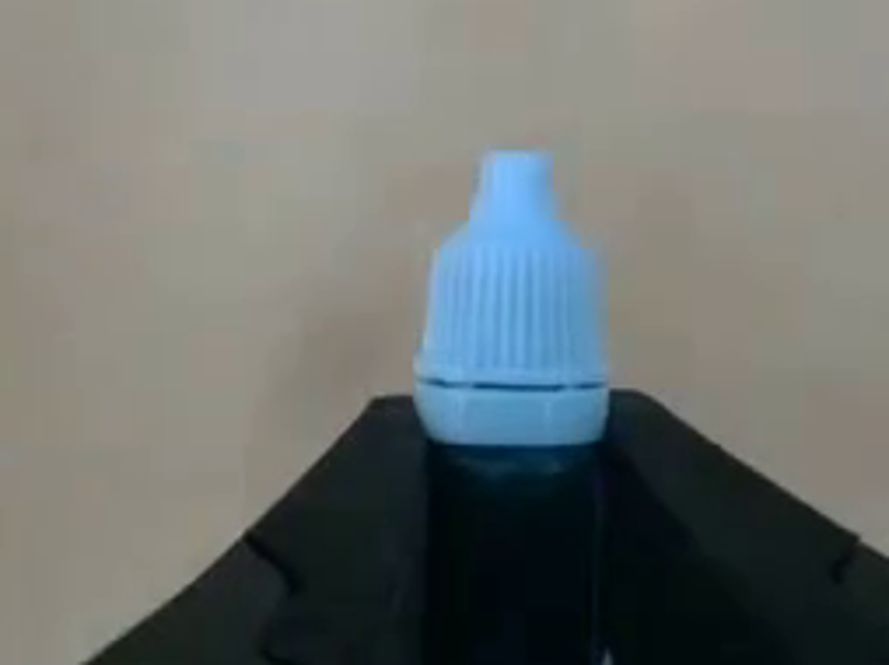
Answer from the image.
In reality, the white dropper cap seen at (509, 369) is 1.5 centimetres wide.
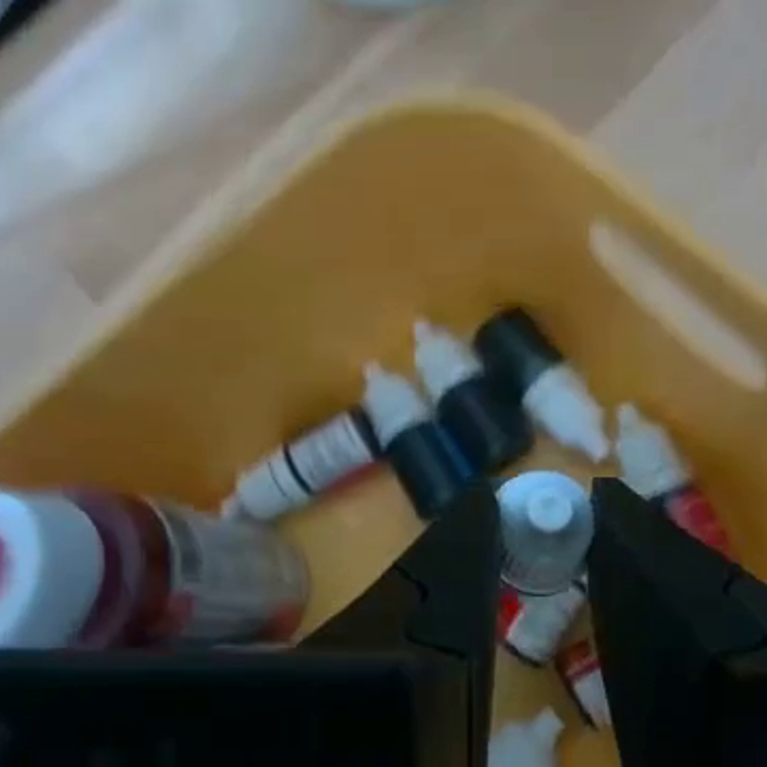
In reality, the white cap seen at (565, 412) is 1.5 centimetres wide.
